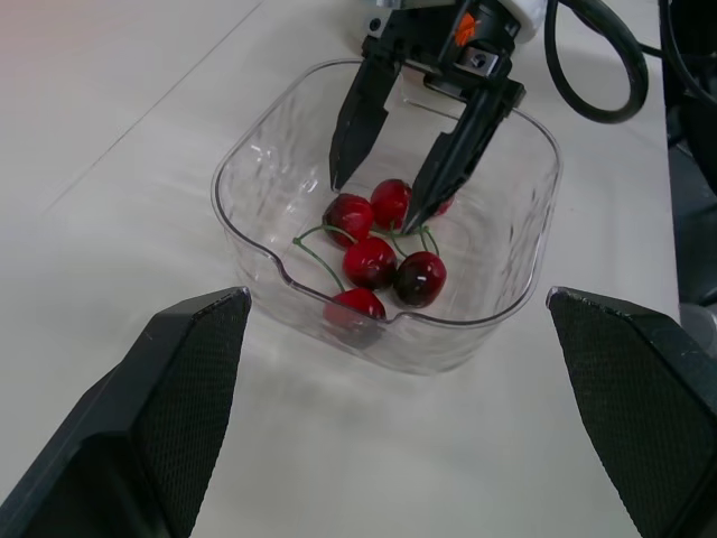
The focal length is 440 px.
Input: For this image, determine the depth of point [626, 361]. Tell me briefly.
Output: The camera is separated from point [626, 361] by 2.9 inches.
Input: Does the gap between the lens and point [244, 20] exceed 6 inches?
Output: yep
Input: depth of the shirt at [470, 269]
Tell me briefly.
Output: I can't spot any shirt.
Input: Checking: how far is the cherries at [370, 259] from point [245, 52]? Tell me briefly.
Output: Straight-line distance, the cherries at [370, 259] to point [245, 52]: 9.8 inches.
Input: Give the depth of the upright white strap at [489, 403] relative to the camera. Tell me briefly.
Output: This image doesn't seem to have an upright white strap in it.
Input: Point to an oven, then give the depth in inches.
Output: I can't find the oven in this picture.
